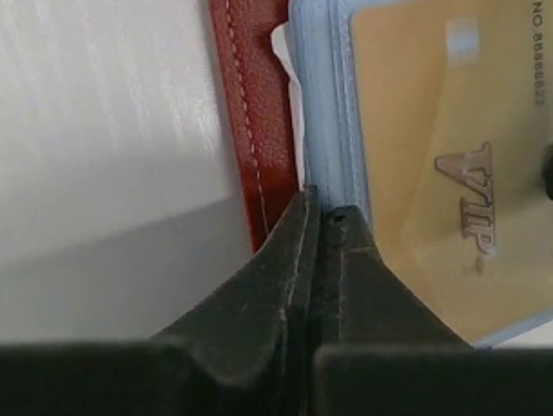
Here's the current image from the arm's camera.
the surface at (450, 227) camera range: 16.2cm
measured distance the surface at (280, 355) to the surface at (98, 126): 7.7cm
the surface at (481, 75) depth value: 15.3cm
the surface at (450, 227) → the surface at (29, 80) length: 9.3cm
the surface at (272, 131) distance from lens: 14.8cm
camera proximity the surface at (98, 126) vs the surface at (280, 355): the surface at (280, 355)
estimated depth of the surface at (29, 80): 13.2cm
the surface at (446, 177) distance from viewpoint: 15.7cm
